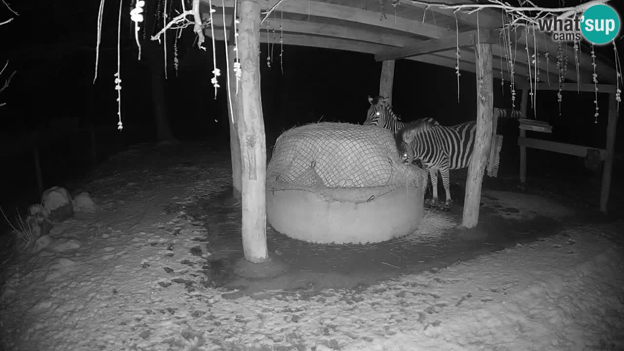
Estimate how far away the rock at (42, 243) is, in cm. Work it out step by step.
Edge pixels: (31, 251), (51, 238)
True span ~ 30.5 cm
Span in pixels = sqrt((51 - 31)**2 + (251 - 238)**2) = 24 px
Focal length ~ 400 px
Distance from the camera = focal length * true span / span in pixels = 400 * 30.5 / 24 = 508.3 cm
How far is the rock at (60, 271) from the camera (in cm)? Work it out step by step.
Edge pixels: (46, 273), (77, 264)
True span ~ 36.1 cm
Span in pixels = sqrt((77 - 46)**2 + (273 - 264)**2) = 32 px
Distance from the camera = focal length * true span / span in pixels = 400 * 36.1 / 32 = 451.2 cm
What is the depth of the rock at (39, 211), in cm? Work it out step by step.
Edge pixels: (27, 210), (48, 212)
True span ~ 29.9 cm
Span in pixels = sqrt((48 - 27)**2 + (212 - 210)**2) = 21 px
Distance from the camera = focal length * true span / span in pixels = 400 * 29.9 / 21 = 569.5 cm
